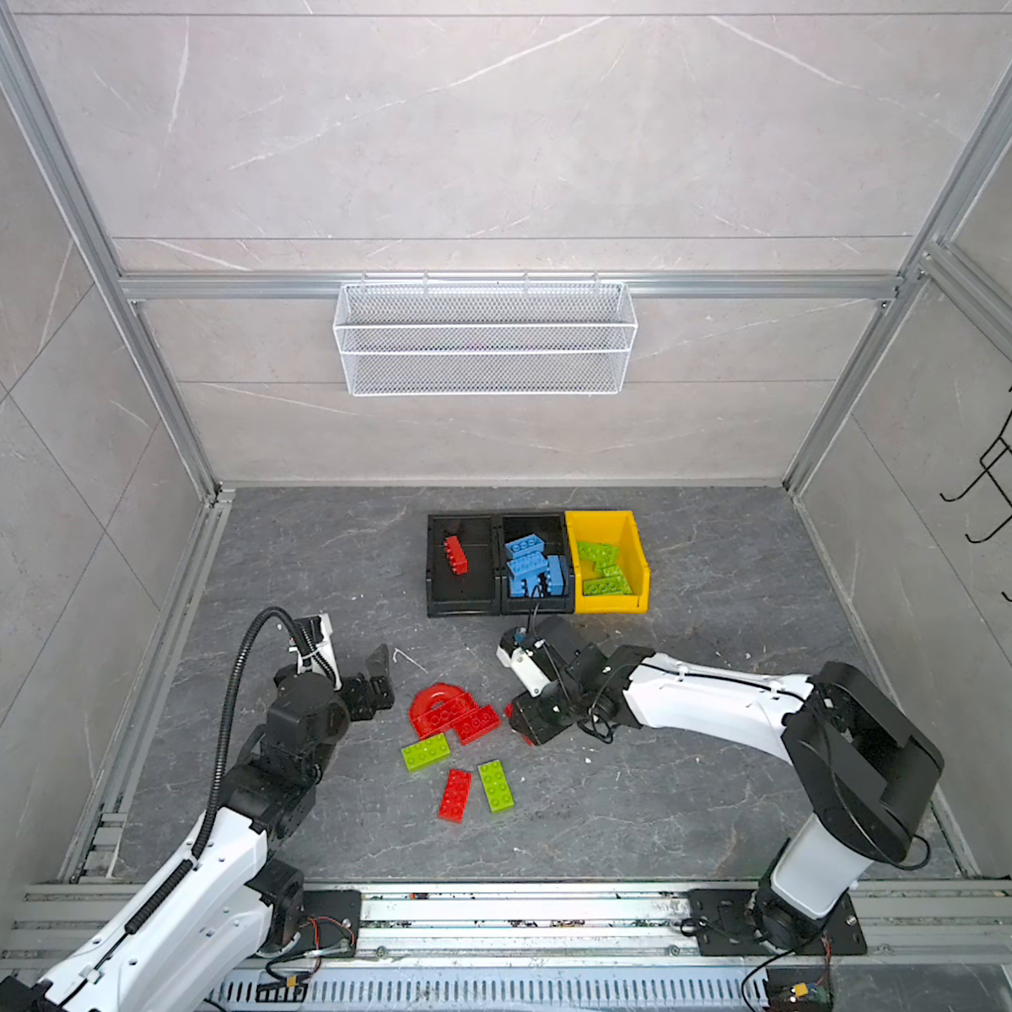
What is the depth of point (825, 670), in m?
0.507
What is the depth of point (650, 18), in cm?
70.4
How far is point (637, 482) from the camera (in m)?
1.261
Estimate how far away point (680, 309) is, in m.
0.989
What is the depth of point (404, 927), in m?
0.763
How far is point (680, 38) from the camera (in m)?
0.719
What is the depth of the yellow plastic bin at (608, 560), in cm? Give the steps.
Physical span: about 19.5 cm
Edges: (602, 506), (614, 615)
Span in the image = sqrt((614 - 602)^2 + (615 - 506)^2) = 110 px
Focal length: about 610 px
Depth = focal length * physical span / span in the image = 610 * 19.5 / 110 = 108.1 cm
